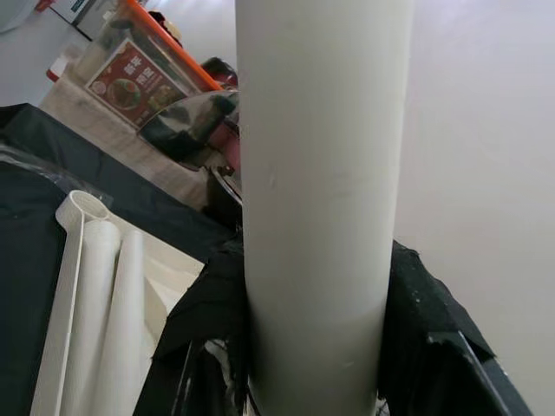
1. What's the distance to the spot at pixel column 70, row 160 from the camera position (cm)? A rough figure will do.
59 centimeters
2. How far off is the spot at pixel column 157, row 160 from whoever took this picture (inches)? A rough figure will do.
44 inches
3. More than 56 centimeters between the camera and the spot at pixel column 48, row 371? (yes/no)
no
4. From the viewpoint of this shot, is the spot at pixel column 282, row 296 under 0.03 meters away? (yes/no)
no
